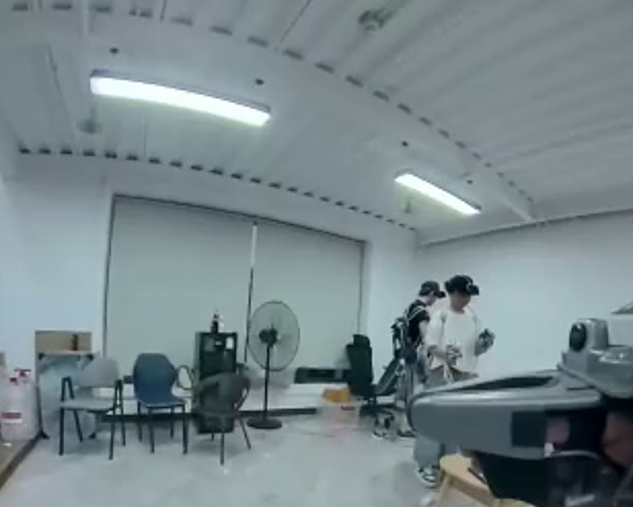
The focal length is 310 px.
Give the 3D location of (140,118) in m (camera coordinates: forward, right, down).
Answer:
(2.552, -1.464, -1.284)

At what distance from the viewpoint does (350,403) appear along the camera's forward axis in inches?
136.24

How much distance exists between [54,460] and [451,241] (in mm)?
5285

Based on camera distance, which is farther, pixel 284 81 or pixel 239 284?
pixel 239 284

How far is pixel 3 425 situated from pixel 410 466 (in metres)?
3.370

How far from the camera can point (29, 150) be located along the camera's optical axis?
2.616 metres

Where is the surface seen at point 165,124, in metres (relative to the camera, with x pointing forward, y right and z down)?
(2.689, -1.294, -1.239)

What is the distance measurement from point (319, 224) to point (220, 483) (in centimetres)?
333.4

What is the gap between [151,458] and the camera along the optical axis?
5.839ft

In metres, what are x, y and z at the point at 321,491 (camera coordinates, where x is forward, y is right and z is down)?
(1.620, 0.082, 1.522)

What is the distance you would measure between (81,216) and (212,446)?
109.50 inches

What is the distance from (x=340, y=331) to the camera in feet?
14.003

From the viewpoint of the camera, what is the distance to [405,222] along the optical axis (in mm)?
4825

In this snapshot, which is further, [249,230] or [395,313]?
[395,313]

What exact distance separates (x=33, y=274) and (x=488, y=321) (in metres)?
5.328

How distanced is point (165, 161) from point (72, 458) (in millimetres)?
3076

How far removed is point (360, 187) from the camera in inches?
154.22

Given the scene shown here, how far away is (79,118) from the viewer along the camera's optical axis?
93.37 inches

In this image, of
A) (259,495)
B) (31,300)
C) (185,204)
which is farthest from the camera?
(185,204)

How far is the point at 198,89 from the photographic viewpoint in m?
1.929

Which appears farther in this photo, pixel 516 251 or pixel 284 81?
pixel 516 251

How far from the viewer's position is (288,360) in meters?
3.228

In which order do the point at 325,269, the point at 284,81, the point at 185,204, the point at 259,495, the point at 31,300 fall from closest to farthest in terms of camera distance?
the point at 259,495, the point at 284,81, the point at 31,300, the point at 185,204, the point at 325,269
